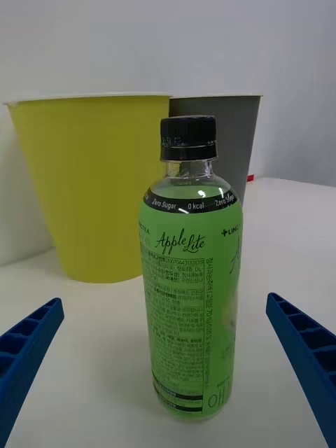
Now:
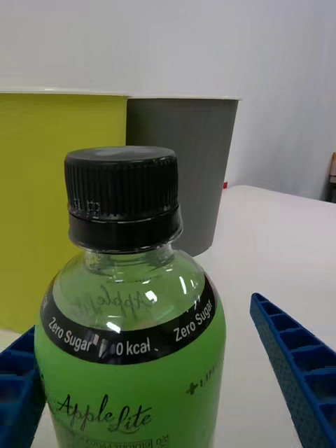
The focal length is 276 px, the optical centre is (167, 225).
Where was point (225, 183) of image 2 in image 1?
[251, 175]
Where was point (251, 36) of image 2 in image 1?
[274, 38]
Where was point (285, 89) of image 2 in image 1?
[309, 86]
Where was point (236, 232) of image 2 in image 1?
[260, 214]
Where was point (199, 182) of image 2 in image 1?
[227, 166]
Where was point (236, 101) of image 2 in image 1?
[259, 97]
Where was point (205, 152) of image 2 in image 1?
[232, 140]
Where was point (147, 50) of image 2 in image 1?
[181, 58]
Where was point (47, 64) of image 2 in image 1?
[103, 74]
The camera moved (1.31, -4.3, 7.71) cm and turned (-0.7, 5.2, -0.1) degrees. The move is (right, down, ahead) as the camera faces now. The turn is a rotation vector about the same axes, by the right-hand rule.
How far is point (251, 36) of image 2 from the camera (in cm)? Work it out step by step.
Match in image 1: (274, 38)
Lens distortion: small
With the camera's turn undone = (274, 38) rotated by (0.7, -5.2, 0.1) degrees = (247, 39)
Disparity in x = 247 - 251 = -4 px, too small to triangulate
Estimated depth ≈ 67.6 cm
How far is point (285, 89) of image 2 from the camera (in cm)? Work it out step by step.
Match in image 1: (309, 86)
Lens distortion: small
With the camera's turn undone = (309, 86) rotated by (0.7, -5.2, 0.1) degrees = (280, 88)
Disparity in x = 280 - 285 = -5 px, too small to triangulate
Estimated depth ≈ 88.3 cm
